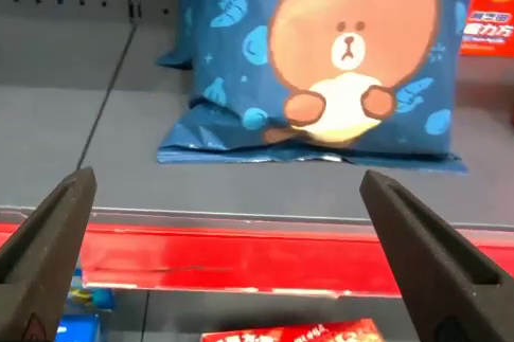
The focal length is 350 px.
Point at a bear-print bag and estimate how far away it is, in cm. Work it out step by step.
Position in the image: (324, 73)
Edges: (194, 79), (453, 85)
Size in the image = √((453 - 194)² + (85 - 79)²) = 259 px
Actual size ≈ 15.2 cm
Depth = focal length × actual size / size in the image = 350 × 15.2 / 259 = 20.5 cm
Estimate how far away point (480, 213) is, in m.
0.21
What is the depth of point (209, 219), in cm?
20.2
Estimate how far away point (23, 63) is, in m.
0.32
